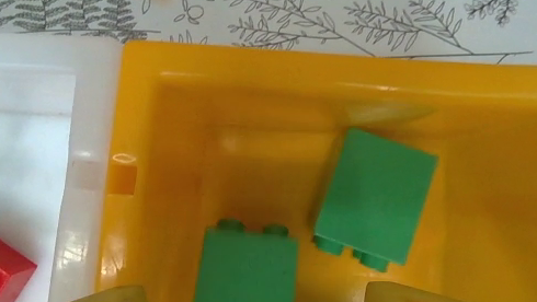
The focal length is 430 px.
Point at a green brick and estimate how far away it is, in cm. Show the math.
Pixel: (383, 176)
Edge pixels: (328, 186), (419, 216)
Size in pixels = sqrt((419 - 328)^2 + (216 - 186)^2) = 96 px
Physical size: about 3.2 cm
Depth = focal length * physical size / size in pixels = 430 * 3.2 / 96 = 14.3 cm
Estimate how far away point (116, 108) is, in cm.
9.8
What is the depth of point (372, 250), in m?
0.144
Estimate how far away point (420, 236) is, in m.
0.171
